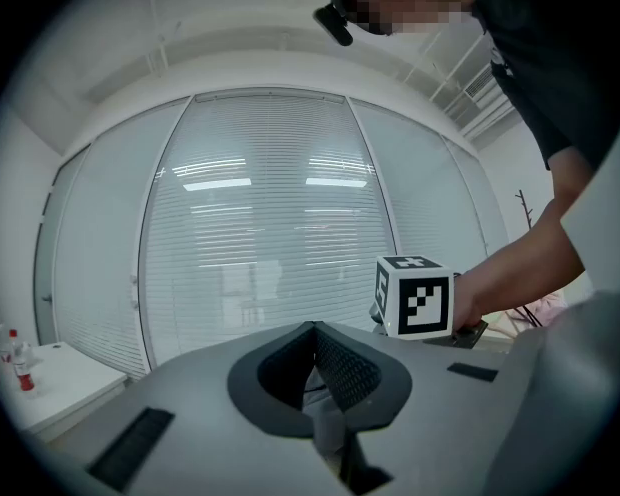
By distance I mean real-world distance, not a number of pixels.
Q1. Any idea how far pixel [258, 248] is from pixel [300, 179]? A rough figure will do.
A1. approx. 13 inches

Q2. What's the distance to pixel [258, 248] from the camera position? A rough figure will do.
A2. approx. 21 inches

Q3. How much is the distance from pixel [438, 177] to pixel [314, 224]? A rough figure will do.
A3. approx. 40 inches

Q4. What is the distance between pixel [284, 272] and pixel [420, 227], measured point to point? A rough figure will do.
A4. approx. 28 inches

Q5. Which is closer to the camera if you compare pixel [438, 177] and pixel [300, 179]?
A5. pixel [300, 179]

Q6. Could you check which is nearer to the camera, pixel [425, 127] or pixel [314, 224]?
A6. pixel [314, 224]

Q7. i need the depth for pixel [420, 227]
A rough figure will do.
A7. approx. 27 inches

